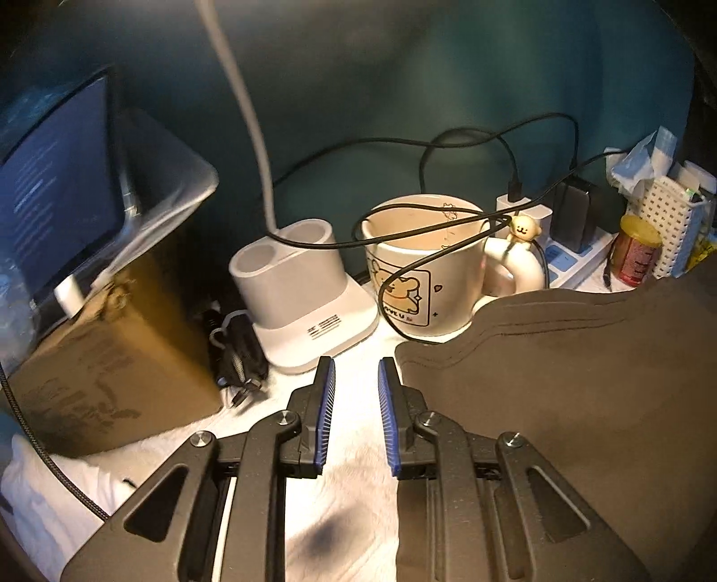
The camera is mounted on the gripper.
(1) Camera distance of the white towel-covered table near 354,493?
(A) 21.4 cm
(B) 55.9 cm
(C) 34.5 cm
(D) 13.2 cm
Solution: (D)
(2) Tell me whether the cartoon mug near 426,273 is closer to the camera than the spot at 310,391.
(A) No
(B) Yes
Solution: (A)
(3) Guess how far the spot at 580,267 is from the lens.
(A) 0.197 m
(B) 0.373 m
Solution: (A)
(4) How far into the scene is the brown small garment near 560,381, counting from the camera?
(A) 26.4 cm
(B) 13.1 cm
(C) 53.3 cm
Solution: (B)
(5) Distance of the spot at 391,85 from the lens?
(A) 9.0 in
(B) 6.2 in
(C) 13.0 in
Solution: (B)
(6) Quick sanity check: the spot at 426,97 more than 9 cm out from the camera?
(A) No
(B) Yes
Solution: (B)
